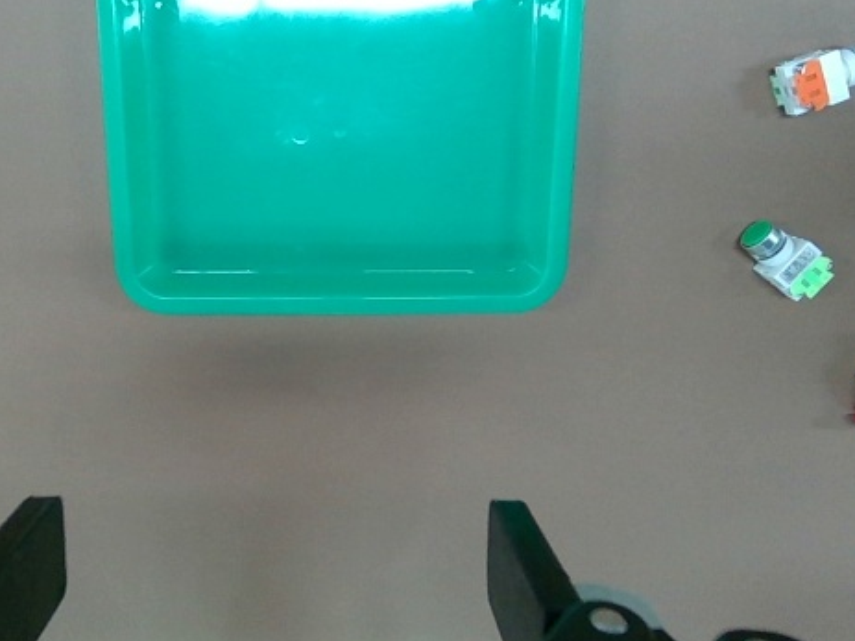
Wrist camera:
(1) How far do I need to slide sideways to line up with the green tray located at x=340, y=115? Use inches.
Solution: right by 0.9
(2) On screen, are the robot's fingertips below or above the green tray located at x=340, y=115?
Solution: below
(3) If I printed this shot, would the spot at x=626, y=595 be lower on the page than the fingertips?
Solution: yes
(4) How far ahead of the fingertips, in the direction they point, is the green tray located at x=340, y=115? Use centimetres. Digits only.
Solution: 37.8
